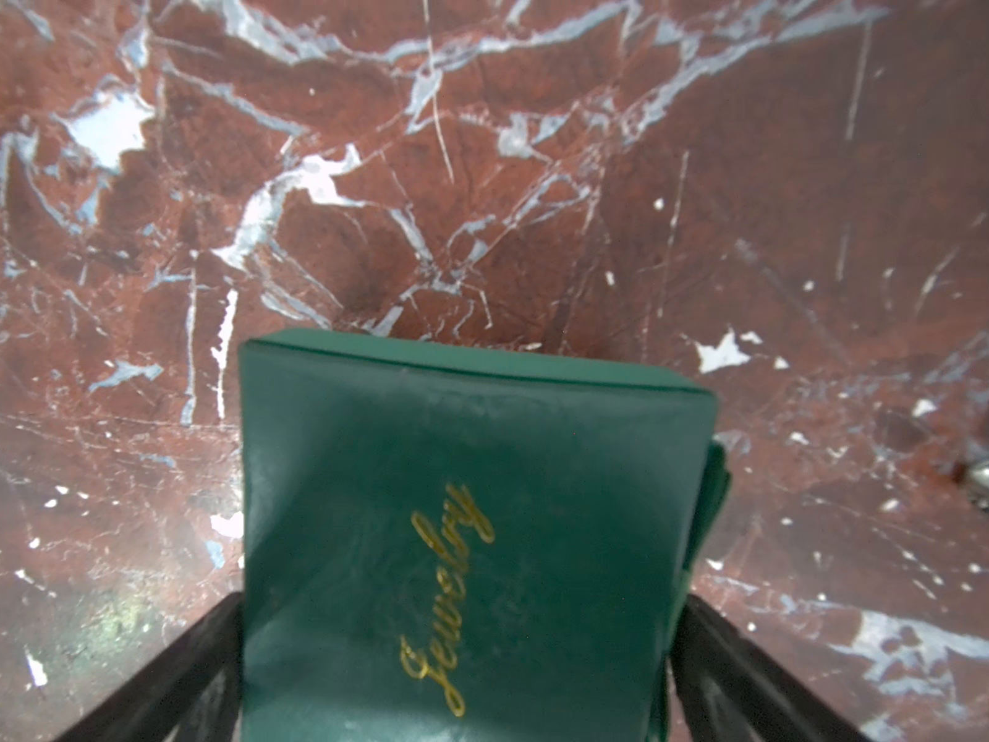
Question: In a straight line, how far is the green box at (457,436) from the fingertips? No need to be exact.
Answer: The green box at (457,436) lies roughly 2 in from the fingertips.

